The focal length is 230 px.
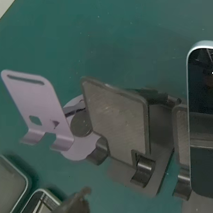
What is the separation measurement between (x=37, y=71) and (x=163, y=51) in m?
0.200

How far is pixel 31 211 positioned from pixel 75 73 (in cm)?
17.1

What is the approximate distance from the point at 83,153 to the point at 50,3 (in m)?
0.257

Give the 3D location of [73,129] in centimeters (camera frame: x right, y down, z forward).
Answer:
(-3.6, 2.6, 36.0)

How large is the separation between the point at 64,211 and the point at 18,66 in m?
0.381

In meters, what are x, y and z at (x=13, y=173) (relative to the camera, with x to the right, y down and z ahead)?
(-0.106, 0.076, 0.383)

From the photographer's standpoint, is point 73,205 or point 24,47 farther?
point 24,47

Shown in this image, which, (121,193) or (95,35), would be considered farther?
(95,35)

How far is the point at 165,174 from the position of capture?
0.291 metres

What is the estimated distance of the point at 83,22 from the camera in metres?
0.413

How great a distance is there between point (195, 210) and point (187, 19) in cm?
23.9

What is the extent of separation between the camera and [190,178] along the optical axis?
203 mm

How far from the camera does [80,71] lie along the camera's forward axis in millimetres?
390

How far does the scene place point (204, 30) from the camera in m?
0.306

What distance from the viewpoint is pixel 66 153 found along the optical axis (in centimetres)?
36.2

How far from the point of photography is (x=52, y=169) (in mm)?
368

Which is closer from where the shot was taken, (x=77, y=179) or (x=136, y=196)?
(x=136, y=196)

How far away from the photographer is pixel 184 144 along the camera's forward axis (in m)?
0.191

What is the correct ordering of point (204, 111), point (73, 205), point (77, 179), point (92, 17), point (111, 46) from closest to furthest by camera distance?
point (73, 205) → point (204, 111) → point (77, 179) → point (111, 46) → point (92, 17)

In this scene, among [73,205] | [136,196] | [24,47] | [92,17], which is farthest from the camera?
[24,47]

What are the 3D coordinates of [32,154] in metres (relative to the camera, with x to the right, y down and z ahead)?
(-0.088, 0.057, 0.390)

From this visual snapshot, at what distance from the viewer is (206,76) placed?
0.134 m

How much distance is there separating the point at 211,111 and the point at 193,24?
0.213 m
